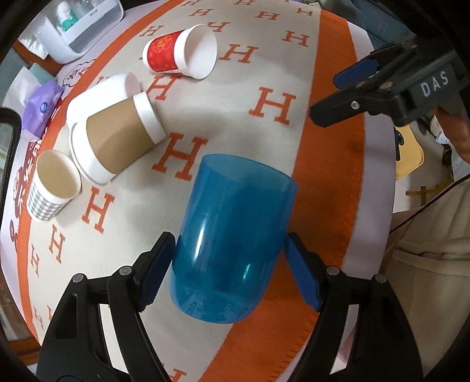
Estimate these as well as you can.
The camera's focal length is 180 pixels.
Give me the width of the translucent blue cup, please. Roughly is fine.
Something like 6 cm.
